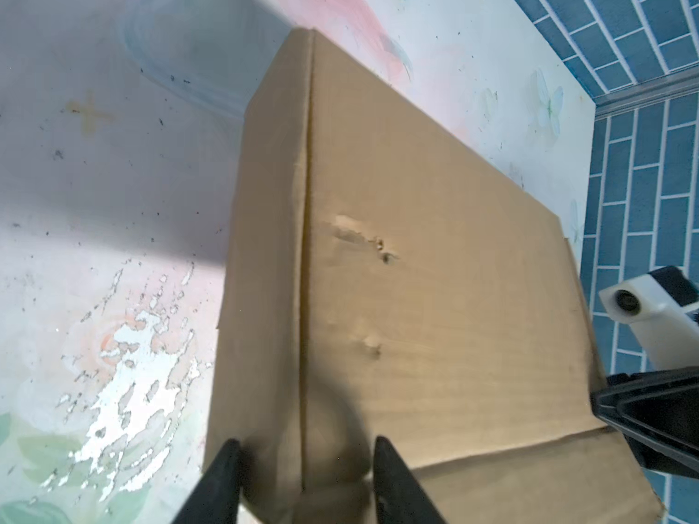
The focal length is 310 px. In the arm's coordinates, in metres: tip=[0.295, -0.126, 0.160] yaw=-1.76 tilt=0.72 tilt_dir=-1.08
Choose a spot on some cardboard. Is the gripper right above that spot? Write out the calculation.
Cardboard: at (405, 324)
Going straight down, the gripper lands at: (302, 452)
Error right in the picture ≈ 0.047 m
Error up in the picture ≈ 0.031 m
Picture right, in the arm's axes = (cos(yaw), sin(yaw)) = (cos(-1.76), sin(-1.76)) = (-0.188, -0.982)
Picture up, in the arm's axes = (-sin(yaw), cos(yaw)) = (0.982, -0.188)
Move = error right × picture right + error up × picture up = 0.047 × (-0.188, -0.982) + 0.031 × (0.982, -0.188) = (0.022, -0.052) m
Target = tip + move = (0.295, -0.126) + (0.022, -0.052) = (0.317, -0.178) m
Distance to move = √(0.022² + (-0.052)²) = 0.056 m
Lined up (within 0.02 m)? 0.056 ≥ 0.02, so no
